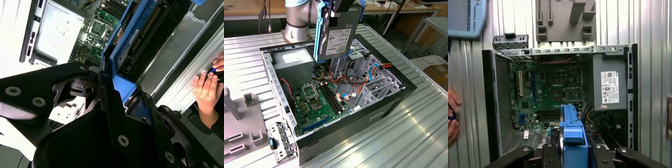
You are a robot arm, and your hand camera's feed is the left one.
the blue carrier near <123, 86> vs the spot at <191, 50> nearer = blue carrier near <123, 86>
measured distance the blue carrier near <123, 86> to the spot at <63, 83> (cm) = 5.9
depth separation the spot at <201, 20> to the spot at <91, 62> (cm) = 18.7
